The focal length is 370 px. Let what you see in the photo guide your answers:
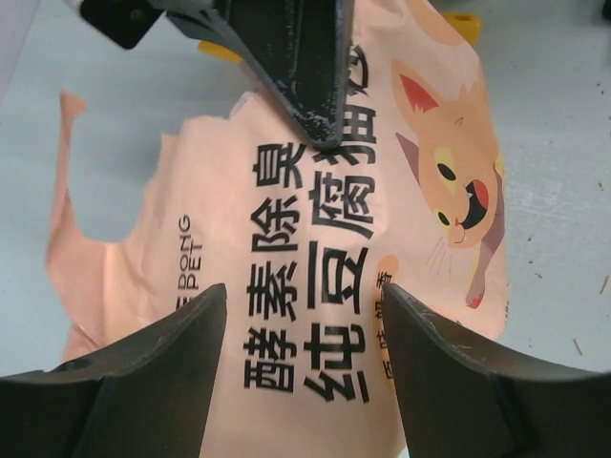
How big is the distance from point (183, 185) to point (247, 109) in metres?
0.044

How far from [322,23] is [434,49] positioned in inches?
2.65

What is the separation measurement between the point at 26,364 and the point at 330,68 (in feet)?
1.304

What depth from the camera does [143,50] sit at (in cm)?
38.3

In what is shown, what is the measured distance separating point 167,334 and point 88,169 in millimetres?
347

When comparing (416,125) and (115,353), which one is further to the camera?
(416,125)

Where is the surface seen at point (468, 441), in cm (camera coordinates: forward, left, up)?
(7.4, -3.1, -4.2)

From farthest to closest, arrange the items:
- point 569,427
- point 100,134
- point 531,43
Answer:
point 100,134 > point 531,43 > point 569,427

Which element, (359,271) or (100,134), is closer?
(359,271)

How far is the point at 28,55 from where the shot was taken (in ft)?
1.357

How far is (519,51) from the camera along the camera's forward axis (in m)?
0.303

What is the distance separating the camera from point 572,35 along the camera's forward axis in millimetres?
296

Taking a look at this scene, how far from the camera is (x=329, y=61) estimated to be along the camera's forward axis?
14.5 centimetres

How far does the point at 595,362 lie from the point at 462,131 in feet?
0.639

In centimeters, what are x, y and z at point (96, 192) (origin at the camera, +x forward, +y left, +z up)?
(36.6, 21.6, 3.8)

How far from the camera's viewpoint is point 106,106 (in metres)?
0.380

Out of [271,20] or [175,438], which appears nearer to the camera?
[175,438]

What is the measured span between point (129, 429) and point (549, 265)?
0.289 m

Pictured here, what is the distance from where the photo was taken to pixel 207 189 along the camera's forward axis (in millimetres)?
163

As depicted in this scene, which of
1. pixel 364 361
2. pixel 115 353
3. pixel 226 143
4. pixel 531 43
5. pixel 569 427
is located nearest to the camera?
pixel 569 427

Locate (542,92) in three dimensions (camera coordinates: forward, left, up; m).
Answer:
(0.294, -0.179, 0.109)

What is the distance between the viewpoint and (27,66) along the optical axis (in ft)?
1.349

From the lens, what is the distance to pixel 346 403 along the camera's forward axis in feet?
0.457
